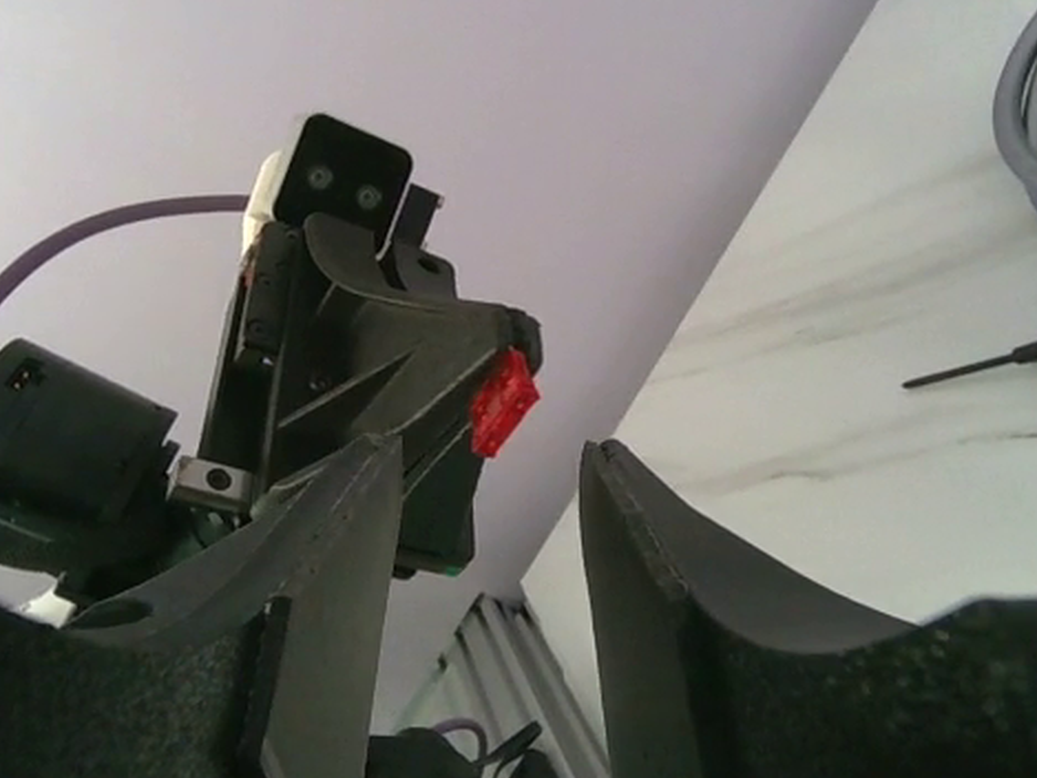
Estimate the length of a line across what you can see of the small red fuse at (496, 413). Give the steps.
Physical size ≈ 1.9 cm
Opposite edges: (474, 449), (528, 365)
Size in the image = √((528 − 474)² + (449 − 365)²) = 100 px
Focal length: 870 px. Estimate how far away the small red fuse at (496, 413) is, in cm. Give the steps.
Depth = focal length × physical size / size in the image = 870 × 1.9 / 100 = 16.5 cm
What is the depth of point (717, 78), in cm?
73.7
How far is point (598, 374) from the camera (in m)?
0.761
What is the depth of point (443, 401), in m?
0.171
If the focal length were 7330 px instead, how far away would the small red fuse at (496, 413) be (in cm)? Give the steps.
Depth = focal length × physical size / size in the image = 7330 × 1.9 / 100 = 139.3 cm
